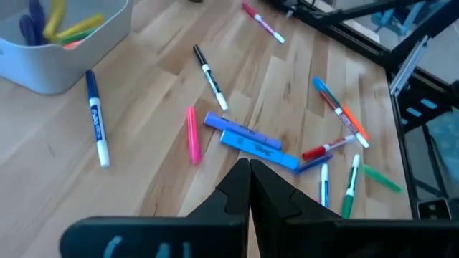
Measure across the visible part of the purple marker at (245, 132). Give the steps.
True size ≈ 11.8 cm
Edges: (206, 117), (281, 146)
Size in pixels = sqrt((281 - 206)^2 + (146 - 117)^2) = 80 px
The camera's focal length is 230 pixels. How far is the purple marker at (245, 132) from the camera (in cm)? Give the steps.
Distance = focal length * true size / size in pixels = 230 * 11.8 / 80 = 33.9 cm
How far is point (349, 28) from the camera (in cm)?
64.4
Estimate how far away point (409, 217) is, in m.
0.382
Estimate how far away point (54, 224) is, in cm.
21.7
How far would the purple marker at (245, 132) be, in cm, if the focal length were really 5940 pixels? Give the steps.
Distance = focal length * true size / size in pixels = 5940 * 11.8 / 80 = 876.1 cm
